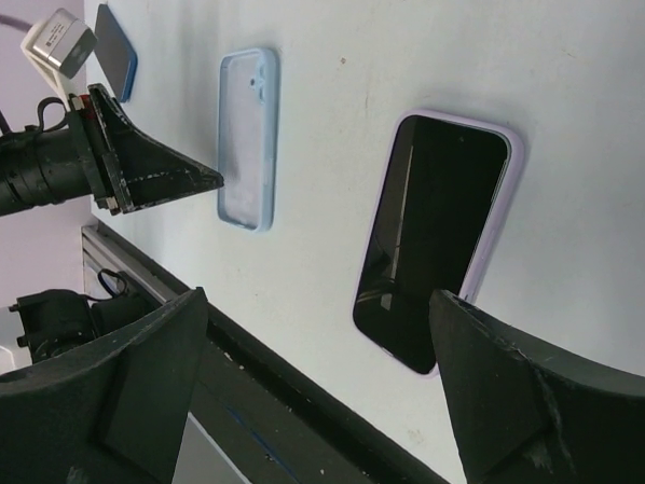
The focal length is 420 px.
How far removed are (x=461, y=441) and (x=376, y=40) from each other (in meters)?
0.24

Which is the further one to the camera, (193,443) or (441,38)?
(193,443)

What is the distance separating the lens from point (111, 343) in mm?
94

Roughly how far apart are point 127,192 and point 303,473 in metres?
0.28

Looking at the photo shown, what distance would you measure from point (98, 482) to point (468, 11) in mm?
249

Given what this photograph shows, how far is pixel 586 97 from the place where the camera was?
186mm

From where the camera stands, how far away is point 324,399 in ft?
1.14

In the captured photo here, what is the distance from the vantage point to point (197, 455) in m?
0.52

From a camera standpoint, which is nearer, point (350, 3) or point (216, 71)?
point (350, 3)

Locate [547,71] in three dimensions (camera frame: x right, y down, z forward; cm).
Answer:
(10.5, -8.0, 19.7)

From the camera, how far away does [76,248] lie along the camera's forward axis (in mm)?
794

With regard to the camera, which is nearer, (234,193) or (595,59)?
(595,59)

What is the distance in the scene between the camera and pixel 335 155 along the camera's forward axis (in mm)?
300

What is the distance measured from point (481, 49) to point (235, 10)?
24.2cm

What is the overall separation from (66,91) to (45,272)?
0.57 meters

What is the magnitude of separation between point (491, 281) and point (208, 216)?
1.001 feet

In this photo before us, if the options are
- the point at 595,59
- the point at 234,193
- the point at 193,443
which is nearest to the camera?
the point at 595,59

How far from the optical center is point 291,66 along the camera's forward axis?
324mm

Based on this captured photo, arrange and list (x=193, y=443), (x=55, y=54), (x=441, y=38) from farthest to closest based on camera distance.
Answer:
(x=193, y=443) → (x=55, y=54) → (x=441, y=38)

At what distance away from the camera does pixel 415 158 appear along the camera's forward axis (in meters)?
0.24

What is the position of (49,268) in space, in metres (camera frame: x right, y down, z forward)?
(-0.506, 0.050, 0.771)

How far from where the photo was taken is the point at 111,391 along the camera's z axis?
3.20 inches

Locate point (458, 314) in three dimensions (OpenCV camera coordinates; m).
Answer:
(0.038, 0.020, 0.117)
